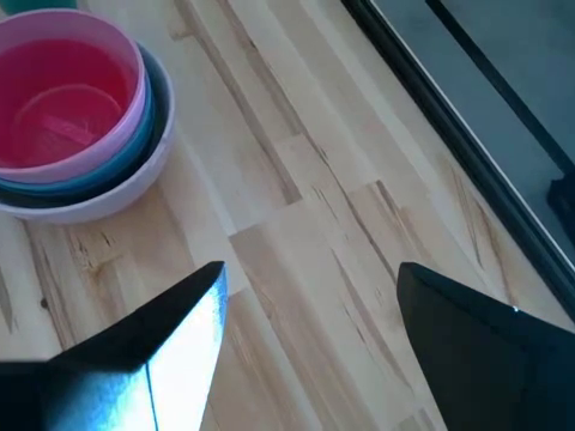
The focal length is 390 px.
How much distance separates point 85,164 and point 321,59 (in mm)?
324

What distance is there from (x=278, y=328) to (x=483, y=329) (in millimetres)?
303

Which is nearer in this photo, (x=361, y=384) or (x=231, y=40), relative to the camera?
(x=361, y=384)

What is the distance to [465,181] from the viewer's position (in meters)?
0.447

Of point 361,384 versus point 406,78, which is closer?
point 361,384

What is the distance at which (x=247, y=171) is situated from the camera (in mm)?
413

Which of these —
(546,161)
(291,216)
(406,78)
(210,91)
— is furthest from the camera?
(546,161)

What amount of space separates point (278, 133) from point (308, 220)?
0.355 ft

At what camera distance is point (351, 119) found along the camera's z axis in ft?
1.499

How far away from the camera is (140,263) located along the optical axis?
362mm

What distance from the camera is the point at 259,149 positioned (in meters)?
0.425

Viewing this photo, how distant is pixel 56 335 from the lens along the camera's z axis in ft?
1.082

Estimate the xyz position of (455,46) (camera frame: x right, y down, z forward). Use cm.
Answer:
(75.7, -76.4, 175.5)

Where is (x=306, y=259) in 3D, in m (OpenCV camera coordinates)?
(0.018, 0.044, 0.387)

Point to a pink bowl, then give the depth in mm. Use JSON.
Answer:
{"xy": [41, 102], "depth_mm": 341}

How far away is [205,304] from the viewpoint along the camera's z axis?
8.1 centimetres

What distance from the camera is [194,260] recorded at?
0.370m

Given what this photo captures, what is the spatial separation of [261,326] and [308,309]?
0.154 ft
